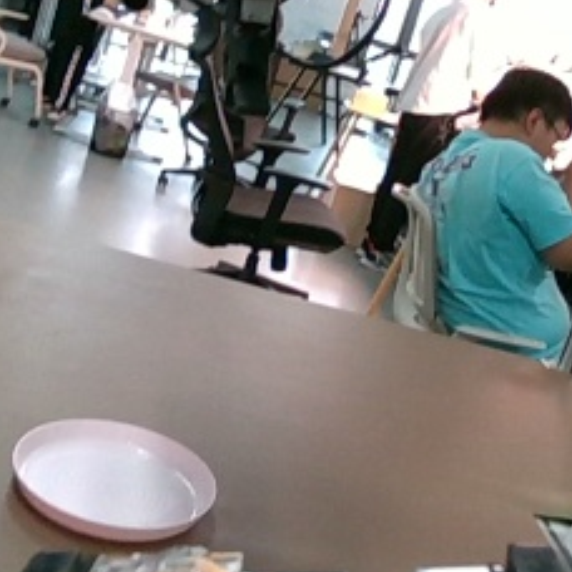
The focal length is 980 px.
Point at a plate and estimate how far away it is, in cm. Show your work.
Location: (111, 480)
Edge pixels: (14, 461), (213, 500)
Apparent span = sqrt((213 - 14)^2 + (500 - 461)^2) = 203 px
True span ≈ 17.6 cm
Distance from the camera = focal length * true span / apparent span = 980 * 17.6 / 203 = 85.0 cm
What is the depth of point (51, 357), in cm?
107.9
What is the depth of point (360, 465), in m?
1.073
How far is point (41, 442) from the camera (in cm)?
86.2
